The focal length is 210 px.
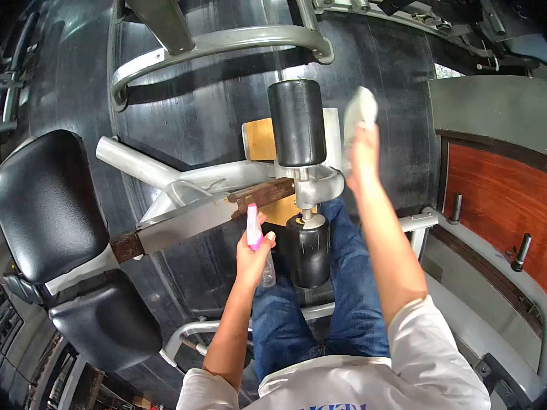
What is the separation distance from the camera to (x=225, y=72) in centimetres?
77.9

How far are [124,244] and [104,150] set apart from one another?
0.741 m

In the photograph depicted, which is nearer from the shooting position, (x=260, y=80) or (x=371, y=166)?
(x=371, y=166)

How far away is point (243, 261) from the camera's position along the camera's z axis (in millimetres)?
395

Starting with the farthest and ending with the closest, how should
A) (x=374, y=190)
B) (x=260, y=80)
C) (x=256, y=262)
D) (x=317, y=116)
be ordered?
(x=260, y=80) > (x=317, y=116) > (x=256, y=262) > (x=374, y=190)

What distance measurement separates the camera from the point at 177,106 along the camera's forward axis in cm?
81.8

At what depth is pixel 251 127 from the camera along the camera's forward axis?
2.549 ft

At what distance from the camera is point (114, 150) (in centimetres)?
78.0

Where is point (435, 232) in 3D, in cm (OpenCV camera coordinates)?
(109.0, 17.2, 109.7)

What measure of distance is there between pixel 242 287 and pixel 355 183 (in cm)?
28.0

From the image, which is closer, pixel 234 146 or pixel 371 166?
pixel 371 166

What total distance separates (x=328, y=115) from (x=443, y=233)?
100.7 centimetres

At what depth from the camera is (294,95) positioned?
401 mm

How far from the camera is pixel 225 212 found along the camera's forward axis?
0.495 meters

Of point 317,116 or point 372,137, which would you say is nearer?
point 372,137

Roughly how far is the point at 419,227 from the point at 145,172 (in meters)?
1.402

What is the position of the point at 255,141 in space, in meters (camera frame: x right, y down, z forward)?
(-0.068, -0.247, 0.795)

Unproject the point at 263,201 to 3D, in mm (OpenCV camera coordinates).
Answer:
(-26, -8, 568)

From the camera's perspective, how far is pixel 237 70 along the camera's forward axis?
78.0 cm

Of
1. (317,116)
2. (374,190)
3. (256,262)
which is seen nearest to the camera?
(374,190)

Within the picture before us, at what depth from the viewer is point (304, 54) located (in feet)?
2.539

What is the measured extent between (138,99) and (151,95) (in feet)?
0.259

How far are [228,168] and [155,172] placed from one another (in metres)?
0.349
